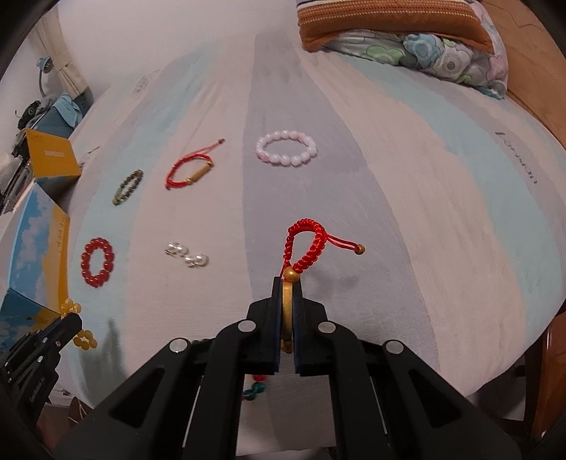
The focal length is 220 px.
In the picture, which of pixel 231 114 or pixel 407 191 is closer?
pixel 407 191

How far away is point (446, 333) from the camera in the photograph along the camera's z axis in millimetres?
136

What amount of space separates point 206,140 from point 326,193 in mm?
213

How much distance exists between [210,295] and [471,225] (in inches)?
11.12

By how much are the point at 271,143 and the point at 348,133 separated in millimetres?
108

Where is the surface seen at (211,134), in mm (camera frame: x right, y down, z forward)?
(-125, -155, 312)

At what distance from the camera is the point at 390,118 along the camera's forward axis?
0.966 ft

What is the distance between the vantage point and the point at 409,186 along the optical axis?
0.712ft

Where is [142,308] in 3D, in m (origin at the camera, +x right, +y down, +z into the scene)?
(-0.150, 0.080, 0.176)

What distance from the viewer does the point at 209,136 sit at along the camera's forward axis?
309 mm

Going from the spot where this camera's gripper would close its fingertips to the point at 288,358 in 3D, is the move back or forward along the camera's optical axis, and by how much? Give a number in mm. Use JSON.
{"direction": "forward", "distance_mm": 19}

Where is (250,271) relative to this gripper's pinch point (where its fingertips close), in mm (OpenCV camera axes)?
(-34, 0, 58)

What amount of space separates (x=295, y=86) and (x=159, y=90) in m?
0.556

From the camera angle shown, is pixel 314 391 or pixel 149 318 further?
pixel 149 318

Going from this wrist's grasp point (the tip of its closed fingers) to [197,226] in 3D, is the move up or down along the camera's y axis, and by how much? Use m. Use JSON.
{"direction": "up", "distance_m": 0.041}

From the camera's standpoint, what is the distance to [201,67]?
1.970 feet

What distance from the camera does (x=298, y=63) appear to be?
20.01 inches

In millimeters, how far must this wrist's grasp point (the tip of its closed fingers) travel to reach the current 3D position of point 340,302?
59

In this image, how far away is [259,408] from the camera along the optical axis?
0.417 ft

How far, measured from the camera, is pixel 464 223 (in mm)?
184

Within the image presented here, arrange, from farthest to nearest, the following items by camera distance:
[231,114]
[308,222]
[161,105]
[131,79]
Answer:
[131,79] > [161,105] > [231,114] > [308,222]

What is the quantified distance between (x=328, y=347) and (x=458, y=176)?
0.284m

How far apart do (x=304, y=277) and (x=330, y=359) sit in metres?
0.119

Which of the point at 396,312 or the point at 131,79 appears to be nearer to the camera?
the point at 396,312

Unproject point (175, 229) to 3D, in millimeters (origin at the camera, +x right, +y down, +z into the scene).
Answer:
(-125, -1, 218)

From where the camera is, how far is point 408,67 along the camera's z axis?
1.626ft

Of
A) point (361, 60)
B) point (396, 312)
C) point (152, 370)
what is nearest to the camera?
point (152, 370)
